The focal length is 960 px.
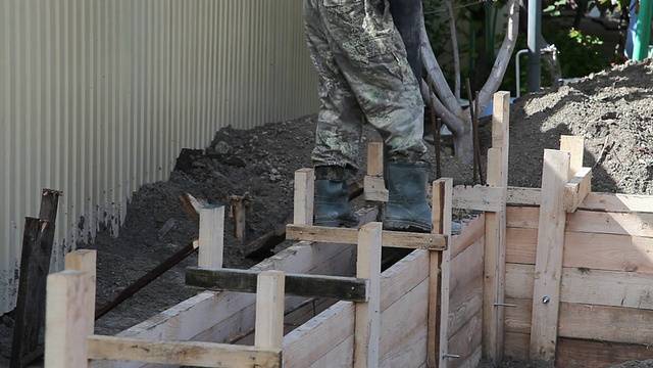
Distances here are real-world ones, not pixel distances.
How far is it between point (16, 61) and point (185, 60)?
1.93 meters

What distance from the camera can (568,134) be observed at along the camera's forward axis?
7176 millimetres

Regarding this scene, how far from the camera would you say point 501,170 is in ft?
16.8

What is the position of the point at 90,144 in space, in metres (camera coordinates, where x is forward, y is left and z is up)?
(5.14, 1.26, 0.21)

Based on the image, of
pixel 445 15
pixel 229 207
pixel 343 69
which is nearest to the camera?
pixel 343 69

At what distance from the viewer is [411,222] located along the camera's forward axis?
4.28 m

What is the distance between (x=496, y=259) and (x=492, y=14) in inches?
260

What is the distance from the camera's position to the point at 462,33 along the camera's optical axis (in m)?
11.7

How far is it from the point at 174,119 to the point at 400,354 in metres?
2.85

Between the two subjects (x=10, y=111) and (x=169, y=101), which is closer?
(x=10, y=111)

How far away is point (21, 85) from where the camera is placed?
14.9 feet

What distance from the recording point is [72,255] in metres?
2.52

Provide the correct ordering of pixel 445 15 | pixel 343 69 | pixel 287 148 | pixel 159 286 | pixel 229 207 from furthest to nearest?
1. pixel 445 15
2. pixel 287 148
3. pixel 229 207
4. pixel 159 286
5. pixel 343 69

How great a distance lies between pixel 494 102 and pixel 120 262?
2169mm

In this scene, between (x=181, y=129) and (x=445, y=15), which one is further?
(x=445, y=15)

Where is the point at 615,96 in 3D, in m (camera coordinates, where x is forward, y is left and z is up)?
(7.56, -2.27, 0.69)

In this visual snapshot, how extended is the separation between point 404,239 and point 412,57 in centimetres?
85

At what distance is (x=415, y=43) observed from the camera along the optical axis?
14.3 ft

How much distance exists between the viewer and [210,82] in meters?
6.75

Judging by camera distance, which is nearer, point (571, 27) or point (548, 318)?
point (548, 318)

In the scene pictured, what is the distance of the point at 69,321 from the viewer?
2207mm

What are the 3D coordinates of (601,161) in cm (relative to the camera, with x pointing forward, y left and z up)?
(686, -196, 16)

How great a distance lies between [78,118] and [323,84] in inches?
57.0
